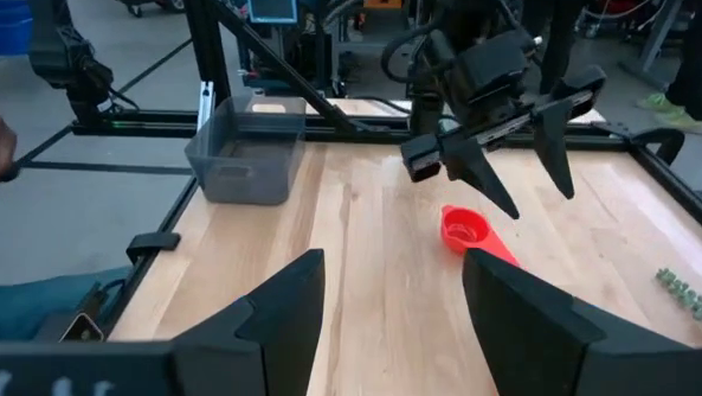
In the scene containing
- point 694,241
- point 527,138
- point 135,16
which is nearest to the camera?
point 694,241

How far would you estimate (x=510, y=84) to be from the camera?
318mm

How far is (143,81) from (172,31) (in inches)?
54.05

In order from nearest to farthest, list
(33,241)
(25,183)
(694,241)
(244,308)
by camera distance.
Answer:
(244,308)
(694,241)
(33,241)
(25,183)

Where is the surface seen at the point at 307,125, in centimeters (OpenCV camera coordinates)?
(-7.9, -13.1, 69.2)

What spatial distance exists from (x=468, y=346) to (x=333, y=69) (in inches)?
104.12

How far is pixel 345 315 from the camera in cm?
40.0

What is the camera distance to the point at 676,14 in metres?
3.10

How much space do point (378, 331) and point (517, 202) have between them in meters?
0.30

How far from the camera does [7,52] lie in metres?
2.94

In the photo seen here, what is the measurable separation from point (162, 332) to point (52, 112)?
10.152 ft

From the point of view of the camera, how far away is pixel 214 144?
59.6 cm

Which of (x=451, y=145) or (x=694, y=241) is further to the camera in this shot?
(x=694, y=241)

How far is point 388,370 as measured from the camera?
0.35m

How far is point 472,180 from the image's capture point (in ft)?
1.13

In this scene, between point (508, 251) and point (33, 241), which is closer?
point (508, 251)

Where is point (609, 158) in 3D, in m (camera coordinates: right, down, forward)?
(0.441, -0.068, 0.642)

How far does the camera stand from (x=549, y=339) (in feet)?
0.21

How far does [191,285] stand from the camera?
43.1 centimetres

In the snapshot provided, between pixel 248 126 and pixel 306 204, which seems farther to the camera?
pixel 248 126

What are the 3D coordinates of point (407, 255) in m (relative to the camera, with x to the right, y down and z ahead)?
(0.069, 0.070, 0.467)

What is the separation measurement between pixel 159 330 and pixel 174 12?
5450mm

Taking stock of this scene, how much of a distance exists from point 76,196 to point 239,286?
200.8cm
